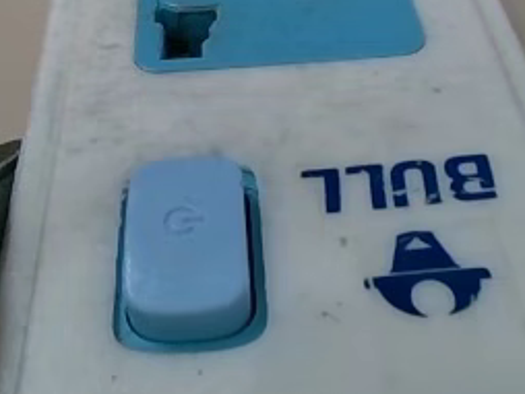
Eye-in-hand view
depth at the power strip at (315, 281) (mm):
69
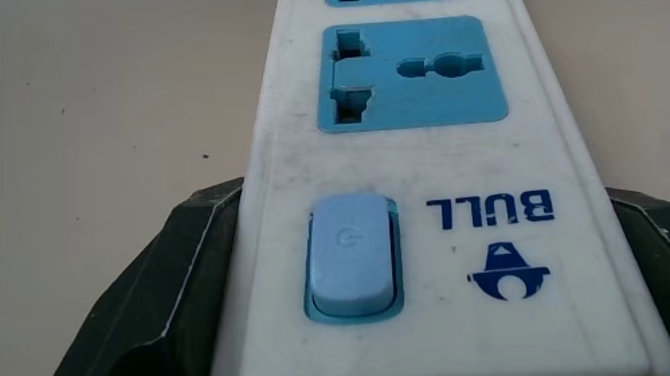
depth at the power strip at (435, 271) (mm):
67
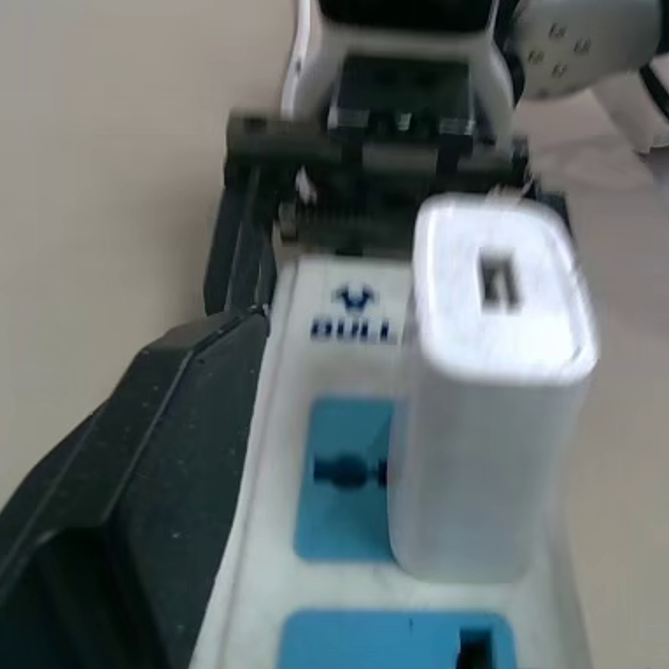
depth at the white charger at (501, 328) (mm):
94
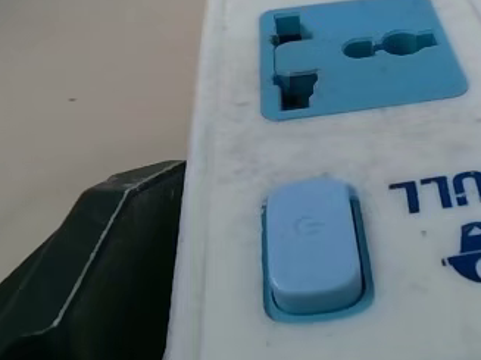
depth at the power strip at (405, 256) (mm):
69
